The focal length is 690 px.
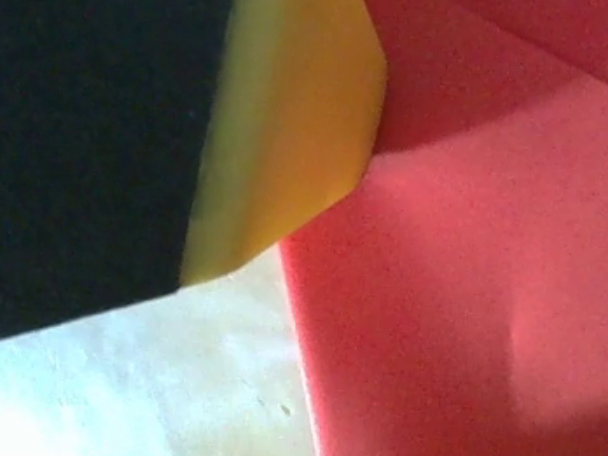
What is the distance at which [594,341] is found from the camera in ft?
0.248

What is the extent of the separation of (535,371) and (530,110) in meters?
0.030

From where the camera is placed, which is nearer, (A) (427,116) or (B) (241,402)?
(A) (427,116)

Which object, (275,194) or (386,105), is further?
(386,105)

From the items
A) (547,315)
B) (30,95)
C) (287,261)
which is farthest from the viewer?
(287,261)

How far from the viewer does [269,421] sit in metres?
0.103

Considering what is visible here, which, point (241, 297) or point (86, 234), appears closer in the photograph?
point (86, 234)

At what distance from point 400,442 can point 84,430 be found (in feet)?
0.222

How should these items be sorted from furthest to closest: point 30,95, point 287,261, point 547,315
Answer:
point 287,261 > point 547,315 > point 30,95

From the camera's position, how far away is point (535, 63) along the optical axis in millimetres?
78

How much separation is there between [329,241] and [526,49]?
3.5 centimetres

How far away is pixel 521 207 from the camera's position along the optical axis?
7.9 centimetres

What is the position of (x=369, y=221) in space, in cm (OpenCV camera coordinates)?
(0.9, -0.1, 9.0)

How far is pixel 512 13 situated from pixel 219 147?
0.042 m

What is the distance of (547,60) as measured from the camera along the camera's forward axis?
0.252 ft

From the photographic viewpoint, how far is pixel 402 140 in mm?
87

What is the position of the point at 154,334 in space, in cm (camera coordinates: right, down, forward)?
(-2.5, 1.8, 11.5)

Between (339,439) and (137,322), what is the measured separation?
0.141 feet

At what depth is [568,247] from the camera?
0.252 feet

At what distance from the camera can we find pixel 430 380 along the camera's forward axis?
87 millimetres

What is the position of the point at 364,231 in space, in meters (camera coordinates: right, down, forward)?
(0.008, 0.001, 0.091)

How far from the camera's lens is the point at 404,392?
0.291 feet

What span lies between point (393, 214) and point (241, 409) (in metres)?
0.041
